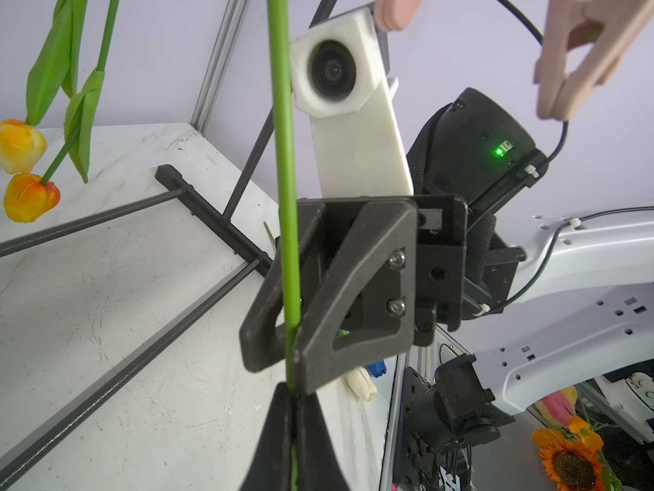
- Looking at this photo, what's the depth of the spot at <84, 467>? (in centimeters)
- Around 21.4 cm
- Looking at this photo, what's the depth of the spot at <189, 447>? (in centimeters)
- Around 26.8 cm
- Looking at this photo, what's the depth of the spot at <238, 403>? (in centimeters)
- Around 32.5 cm
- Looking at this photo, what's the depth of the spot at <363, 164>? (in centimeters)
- Around 14.2 cm
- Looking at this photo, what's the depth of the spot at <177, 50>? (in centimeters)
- Around 55.2 cm
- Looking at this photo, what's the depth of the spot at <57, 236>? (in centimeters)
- Around 30.9 cm
